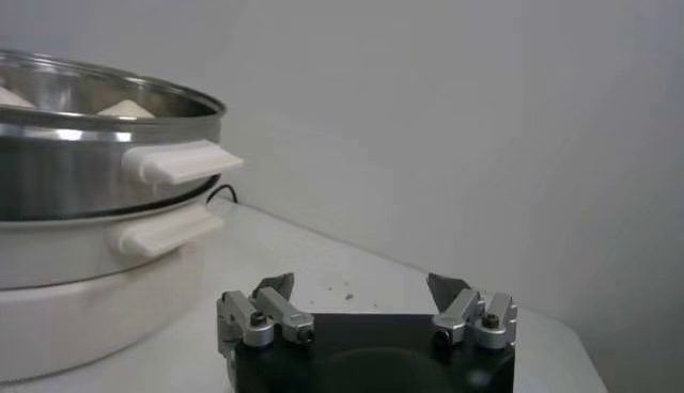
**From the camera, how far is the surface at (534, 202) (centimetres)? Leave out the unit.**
51.0

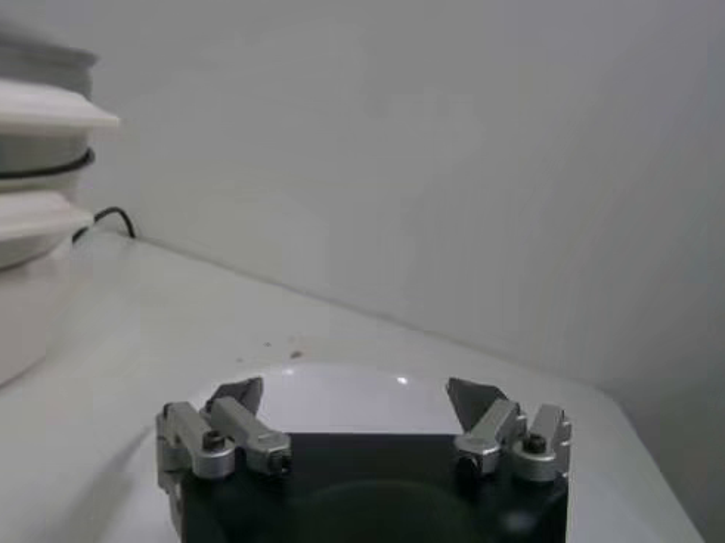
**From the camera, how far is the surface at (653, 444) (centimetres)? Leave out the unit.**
55.6

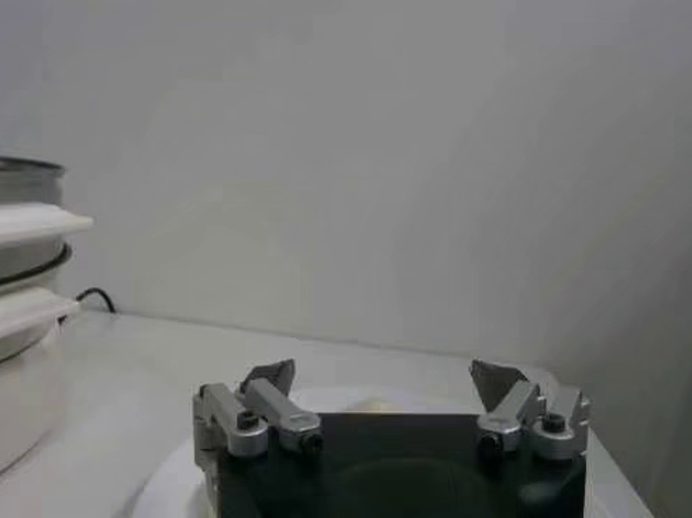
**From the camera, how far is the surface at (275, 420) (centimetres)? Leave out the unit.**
15.5

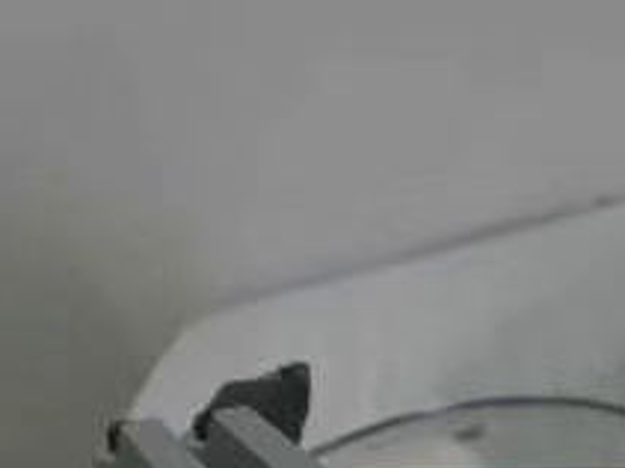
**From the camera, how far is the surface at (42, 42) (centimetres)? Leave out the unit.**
72.9

